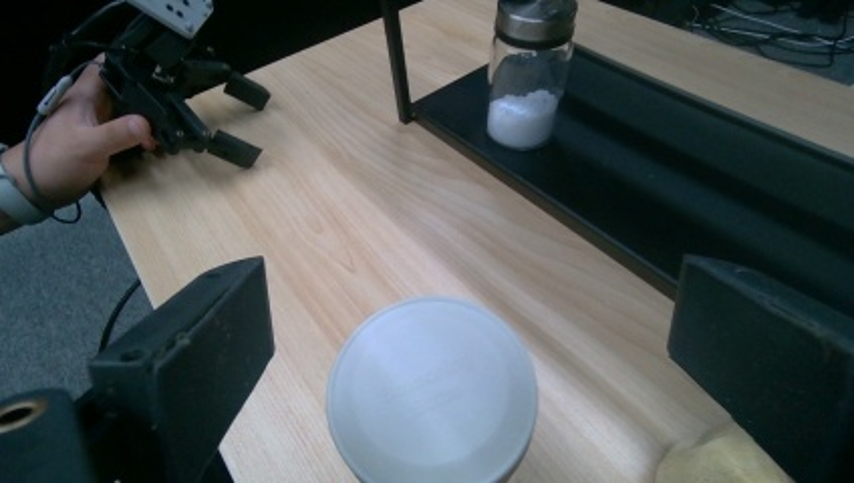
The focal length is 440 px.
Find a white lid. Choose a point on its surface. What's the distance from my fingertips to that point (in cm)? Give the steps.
Where the fingertips would meet: pixel (461, 267), depth ≈ 11.2 cm
White lid: pixel (432, 391), depth ≈ 10.2 cm
Forward = object depth - fingertip depth = 10.2 - 11.2 = -1.0 cm
Right of the fingertips ≈ -0.8 cm
Down from the fingertips ≈ 2.8 cm
Total distance = √(forward² + right² + down²) = √((-1.0)² + (-0.8)² + 2.8²) = 3.1 cm
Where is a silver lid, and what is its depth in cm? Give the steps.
Position in the image: (532, 21)
Edges: (496, 22), (573, 22)
Size in pixels = 573 - 496 = 77 px
Real size ≈ 4.7 cm
Depth = focal length × real size / size in pixels = 440 × 4.7 / 77 = 26.9 cm
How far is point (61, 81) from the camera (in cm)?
32.6
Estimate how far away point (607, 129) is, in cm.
35.2
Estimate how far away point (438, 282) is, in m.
0.279
